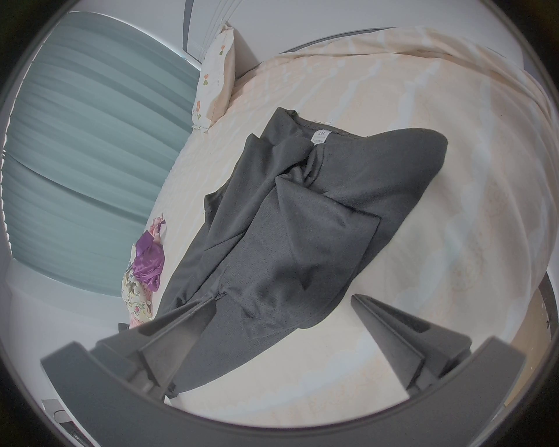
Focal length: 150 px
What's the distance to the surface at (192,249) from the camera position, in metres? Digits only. 0.240
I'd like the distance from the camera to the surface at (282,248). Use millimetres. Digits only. 120
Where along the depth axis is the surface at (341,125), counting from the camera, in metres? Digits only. 0.138
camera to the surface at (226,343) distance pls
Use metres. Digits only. 0.131
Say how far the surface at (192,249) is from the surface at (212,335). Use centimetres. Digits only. 14.8
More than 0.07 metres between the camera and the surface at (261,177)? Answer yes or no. yes
